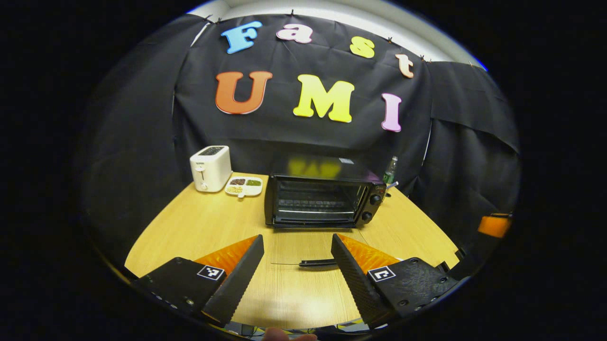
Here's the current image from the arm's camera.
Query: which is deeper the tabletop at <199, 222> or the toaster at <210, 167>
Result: the toaster
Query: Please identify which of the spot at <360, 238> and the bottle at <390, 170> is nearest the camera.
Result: the spot at <360, 238>
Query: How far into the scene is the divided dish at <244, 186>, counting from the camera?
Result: 57.3 cm
